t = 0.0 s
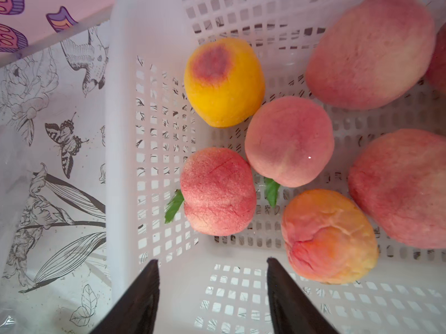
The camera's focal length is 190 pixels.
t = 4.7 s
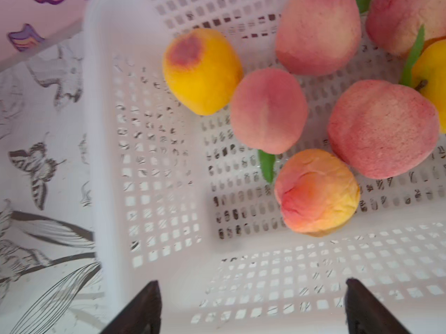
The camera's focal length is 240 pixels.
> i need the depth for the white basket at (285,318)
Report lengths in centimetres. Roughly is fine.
14 cm.
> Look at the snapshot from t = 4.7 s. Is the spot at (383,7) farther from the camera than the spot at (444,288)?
Yes.
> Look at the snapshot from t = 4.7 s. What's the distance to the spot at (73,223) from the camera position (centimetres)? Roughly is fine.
32 cm.
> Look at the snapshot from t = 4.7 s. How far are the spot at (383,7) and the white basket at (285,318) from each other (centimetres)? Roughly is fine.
23 cm.
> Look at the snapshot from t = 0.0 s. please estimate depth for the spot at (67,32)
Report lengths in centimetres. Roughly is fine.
30 cm.
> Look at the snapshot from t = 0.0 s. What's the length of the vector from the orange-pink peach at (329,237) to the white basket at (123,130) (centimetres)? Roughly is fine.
16 cm.
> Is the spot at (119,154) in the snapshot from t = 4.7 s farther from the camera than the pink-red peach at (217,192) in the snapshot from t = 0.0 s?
Yes.
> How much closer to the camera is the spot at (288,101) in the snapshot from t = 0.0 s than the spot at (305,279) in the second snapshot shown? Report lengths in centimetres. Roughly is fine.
3 cm.
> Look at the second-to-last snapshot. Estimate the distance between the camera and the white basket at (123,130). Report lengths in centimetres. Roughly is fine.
13 cm.
